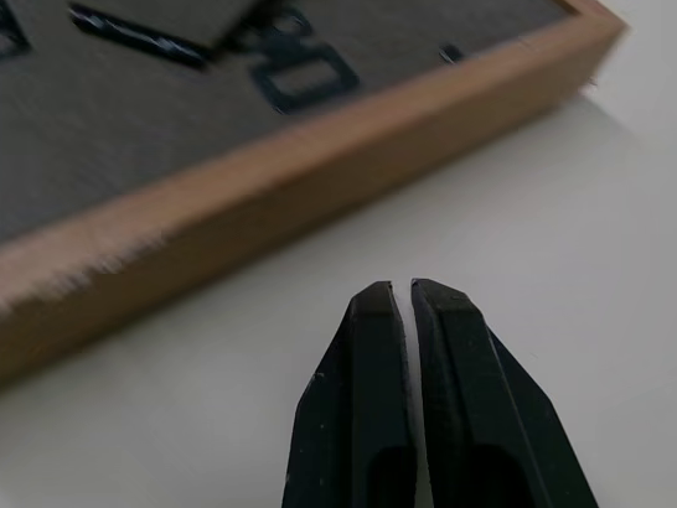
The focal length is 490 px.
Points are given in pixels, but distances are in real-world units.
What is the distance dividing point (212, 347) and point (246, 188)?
3.4 centimetres

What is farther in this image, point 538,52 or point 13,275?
point 538,52

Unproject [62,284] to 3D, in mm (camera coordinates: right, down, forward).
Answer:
(-45, 5, 81)

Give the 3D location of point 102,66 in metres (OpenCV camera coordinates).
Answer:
(-0.052, -0.042, 0.109)

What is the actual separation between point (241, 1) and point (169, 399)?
9.6 cm

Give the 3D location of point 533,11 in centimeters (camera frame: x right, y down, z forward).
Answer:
(5.4, -6.7, 13.2)

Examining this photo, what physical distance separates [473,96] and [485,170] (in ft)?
0.074

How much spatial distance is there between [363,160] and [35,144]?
2.59 inches

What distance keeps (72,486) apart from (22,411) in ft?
0.058

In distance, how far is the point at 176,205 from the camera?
3.54 inches

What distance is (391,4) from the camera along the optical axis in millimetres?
131

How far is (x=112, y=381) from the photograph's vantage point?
9.7cm

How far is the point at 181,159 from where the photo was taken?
0.317 feet

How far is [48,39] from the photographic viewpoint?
0.366 ft

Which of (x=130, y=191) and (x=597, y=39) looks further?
(x=597, y=39)

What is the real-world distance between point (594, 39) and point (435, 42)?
0.044 metres

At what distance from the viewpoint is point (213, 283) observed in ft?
0.342

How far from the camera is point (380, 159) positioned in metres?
0.111

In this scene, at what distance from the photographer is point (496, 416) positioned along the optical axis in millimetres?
61

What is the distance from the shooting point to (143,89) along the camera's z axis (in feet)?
0.350

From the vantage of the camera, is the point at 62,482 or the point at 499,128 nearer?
the point at 62,482
